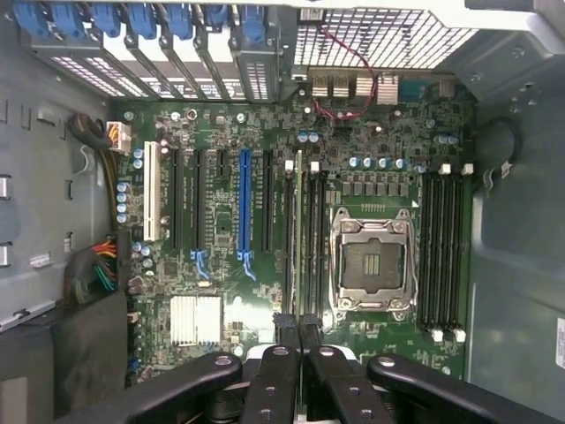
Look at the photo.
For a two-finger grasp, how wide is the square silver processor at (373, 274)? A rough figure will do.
The square silver processor at (373, 274): about 8cm.
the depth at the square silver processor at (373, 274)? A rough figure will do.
Somewhere near 32cm.
